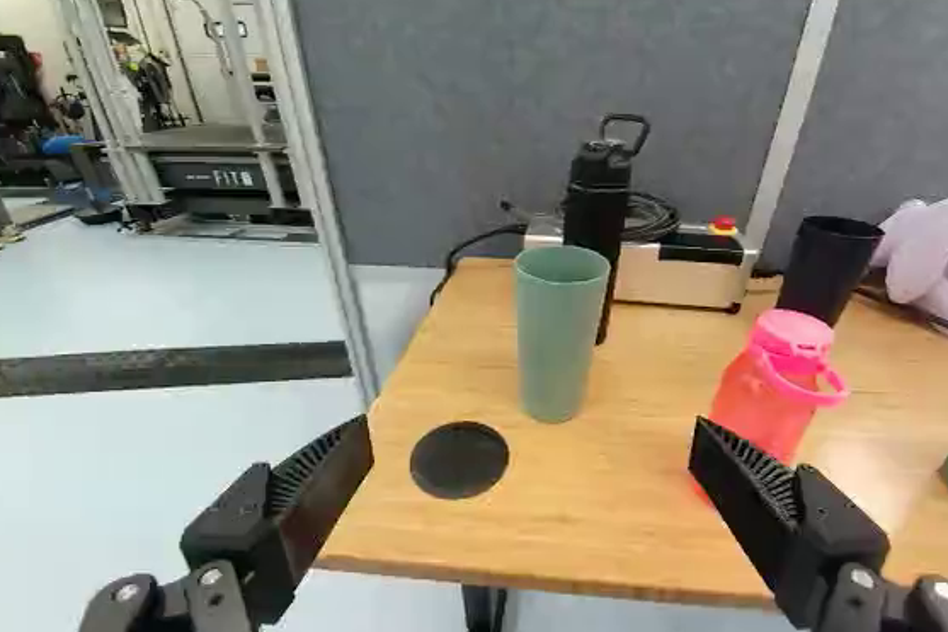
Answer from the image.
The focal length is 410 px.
> If this photo is mirrored horizontally, which side of the green cup at column 562, row 338 will the pink bottle at column 770, row 396 be on, left or right?
Left.
> Pulling a string tight with the black cup at column 828, row 266 as the anchor and the round black disc as the far end, which way does it stretch in the image, right or left?
Left.
> If a divider were set up midway between the pink bottle at column 770, row 396 and the black bottle at column 598, row 234, which compartment would the pink bottle at column 770, row 396 end up in, from the camera's view: left or right?
Right.
> In a Ken Burns effect going from the black cup at column 828, row 266 to the black bottle at column 598, row 234, does the view drift right or left?
Left.
> If depth keying removed only the more distant of the pink bottle at column 770, row 396 and the black cup at column 828, row 266, would the black cup at column 828, row 266 disappear from the picture?
Yes.
